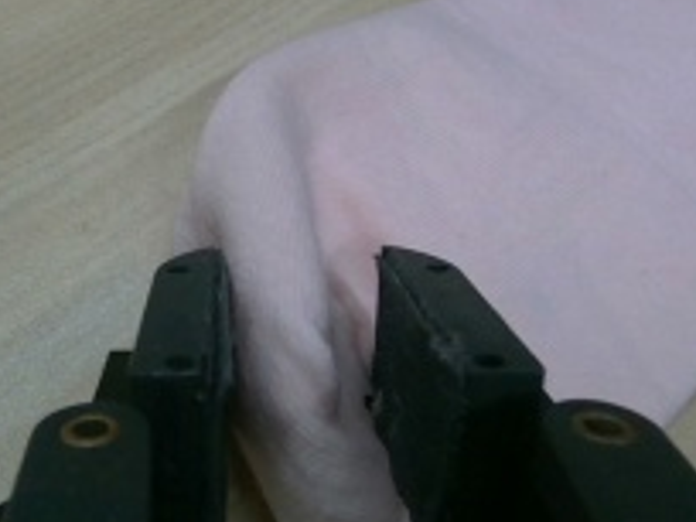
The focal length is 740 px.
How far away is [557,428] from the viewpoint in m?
0.069

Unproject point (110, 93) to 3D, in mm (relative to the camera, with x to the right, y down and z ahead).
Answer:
(-41, -29, 124)

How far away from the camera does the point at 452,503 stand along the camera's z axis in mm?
74

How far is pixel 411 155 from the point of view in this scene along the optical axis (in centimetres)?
11.6

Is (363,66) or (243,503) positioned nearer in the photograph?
(243,503)

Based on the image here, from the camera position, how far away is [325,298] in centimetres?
9.5

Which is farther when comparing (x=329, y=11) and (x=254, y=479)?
(x=329, y=11)

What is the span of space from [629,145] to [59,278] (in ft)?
0.321

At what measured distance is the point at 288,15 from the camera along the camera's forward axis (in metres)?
0.142

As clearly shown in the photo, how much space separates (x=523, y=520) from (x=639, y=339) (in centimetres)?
5.1

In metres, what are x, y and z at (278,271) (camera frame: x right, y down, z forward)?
(-0.009, 0.001, 0.092)

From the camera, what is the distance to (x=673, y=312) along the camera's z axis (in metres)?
0.121

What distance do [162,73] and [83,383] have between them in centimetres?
5.7

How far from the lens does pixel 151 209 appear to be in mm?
118

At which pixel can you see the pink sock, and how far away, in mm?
(615,138), 135 mm

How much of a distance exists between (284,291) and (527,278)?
4.0 centimetres

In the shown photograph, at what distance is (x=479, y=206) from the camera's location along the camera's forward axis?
0.380ft
